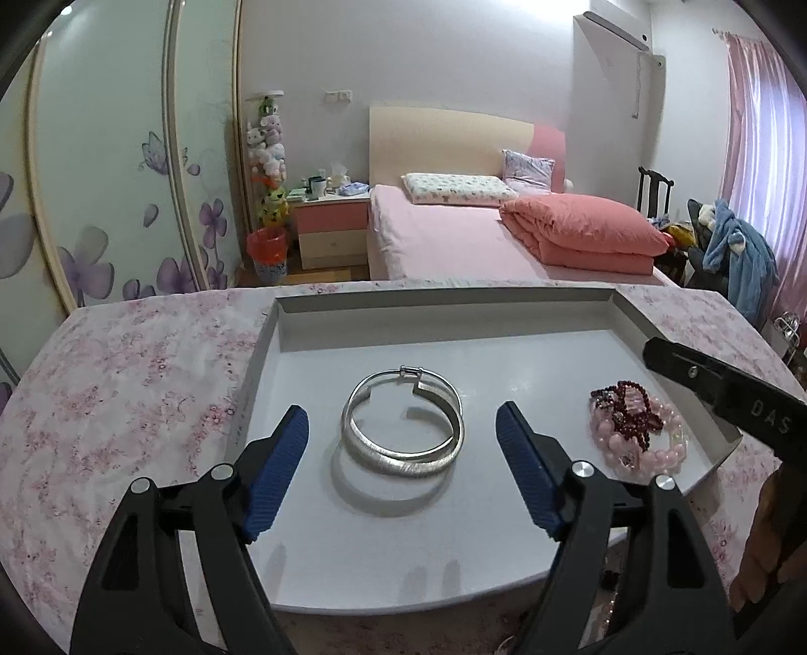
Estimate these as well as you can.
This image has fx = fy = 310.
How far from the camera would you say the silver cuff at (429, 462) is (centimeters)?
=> 16.2 centimeters
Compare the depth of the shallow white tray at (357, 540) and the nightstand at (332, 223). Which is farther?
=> the nightstand
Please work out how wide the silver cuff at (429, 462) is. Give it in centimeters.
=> 7.5 centimeters
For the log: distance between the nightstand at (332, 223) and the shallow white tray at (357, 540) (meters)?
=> 1.866 meters
